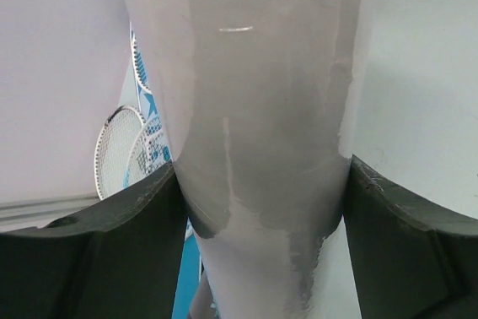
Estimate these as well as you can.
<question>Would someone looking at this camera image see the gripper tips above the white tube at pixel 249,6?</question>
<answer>No.</answer>
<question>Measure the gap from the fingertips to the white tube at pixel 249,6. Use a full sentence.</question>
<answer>The separation between the fingertips and the white tube at pixel 249,6 measures 90mm.</answer>
